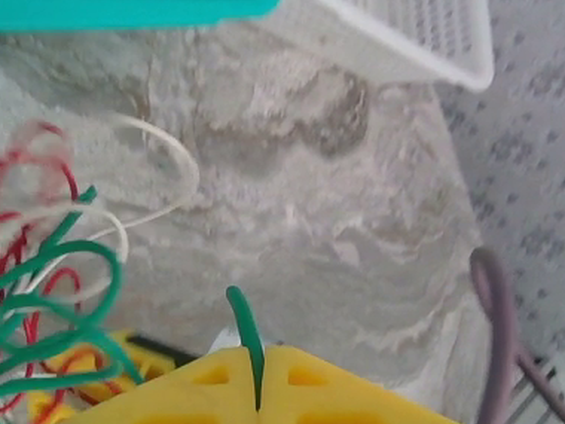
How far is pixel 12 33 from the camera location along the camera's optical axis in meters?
0.330

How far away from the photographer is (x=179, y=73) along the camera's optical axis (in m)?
0.411

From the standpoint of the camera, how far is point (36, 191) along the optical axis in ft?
1.068

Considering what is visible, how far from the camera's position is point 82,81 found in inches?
14.04

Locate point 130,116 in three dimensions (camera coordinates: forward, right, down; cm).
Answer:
(37.7, -10.1, -6.3)

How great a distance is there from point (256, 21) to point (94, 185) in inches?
7.67

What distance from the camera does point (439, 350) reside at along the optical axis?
0.568 metres

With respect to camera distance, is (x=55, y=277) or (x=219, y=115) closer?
(x=55, y=277)

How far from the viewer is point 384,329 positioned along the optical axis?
517 millimetres

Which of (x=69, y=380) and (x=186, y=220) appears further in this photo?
(x=186, y=220)

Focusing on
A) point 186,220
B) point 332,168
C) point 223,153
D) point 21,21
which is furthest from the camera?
point 332,168

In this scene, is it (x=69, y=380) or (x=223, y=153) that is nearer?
(x=69, y=380)

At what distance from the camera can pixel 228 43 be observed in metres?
0.451

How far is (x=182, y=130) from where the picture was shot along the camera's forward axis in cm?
40.5

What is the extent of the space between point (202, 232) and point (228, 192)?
0.039m

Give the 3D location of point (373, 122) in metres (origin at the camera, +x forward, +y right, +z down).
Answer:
(0.566, 0.088, -0.087)

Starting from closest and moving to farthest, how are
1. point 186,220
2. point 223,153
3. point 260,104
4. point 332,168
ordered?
point 186,220 < point 223,153 < point 260,104 < point 332,168

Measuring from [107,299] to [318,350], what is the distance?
18.8cm

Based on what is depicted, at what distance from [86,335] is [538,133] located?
0.580m

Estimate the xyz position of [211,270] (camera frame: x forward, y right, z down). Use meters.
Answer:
(0.402, -0.049, 0.039)

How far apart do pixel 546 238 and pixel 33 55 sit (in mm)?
585

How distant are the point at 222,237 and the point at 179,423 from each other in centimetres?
34.2

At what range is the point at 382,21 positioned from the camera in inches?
23.15
